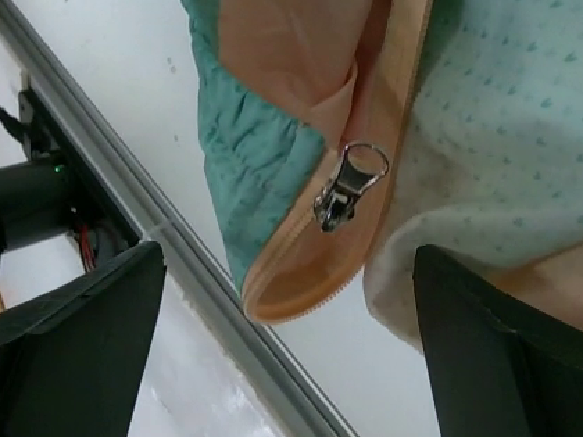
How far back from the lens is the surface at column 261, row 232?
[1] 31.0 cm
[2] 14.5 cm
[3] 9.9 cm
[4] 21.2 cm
[2] 14.5 cm
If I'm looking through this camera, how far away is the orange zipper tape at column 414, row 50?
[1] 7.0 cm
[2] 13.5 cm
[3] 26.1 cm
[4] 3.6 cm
[2] 13.5 cm
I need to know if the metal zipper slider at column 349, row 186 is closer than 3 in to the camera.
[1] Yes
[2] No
[2] No
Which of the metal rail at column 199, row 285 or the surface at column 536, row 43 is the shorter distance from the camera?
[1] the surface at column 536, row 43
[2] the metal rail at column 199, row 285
[1] the surface at column 536, row 43
